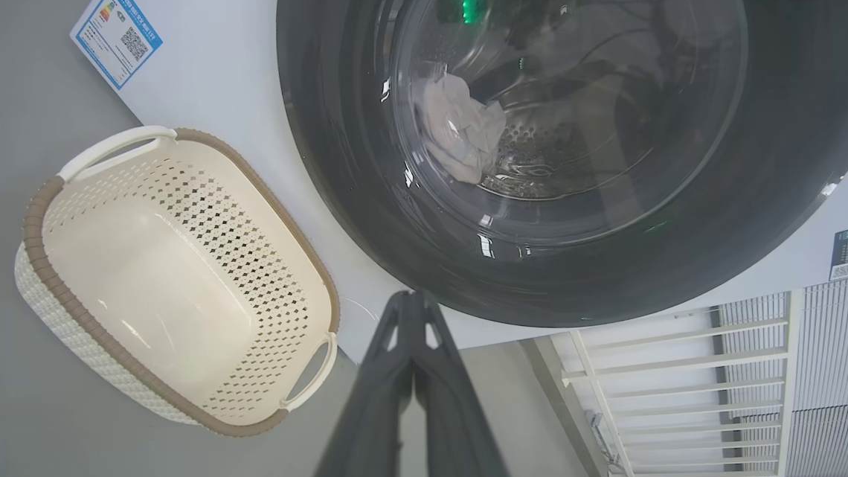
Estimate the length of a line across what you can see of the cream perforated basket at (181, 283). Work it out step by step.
Actual size: about 28.0 cm
Edge pixels: (72, 160), (293, 408)
Apparent size = sqrt((293 - 72)^2 + (408 - 160)^2) = 332 px
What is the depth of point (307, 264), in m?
0.447
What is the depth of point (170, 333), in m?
0.402
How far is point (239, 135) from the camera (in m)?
0.387
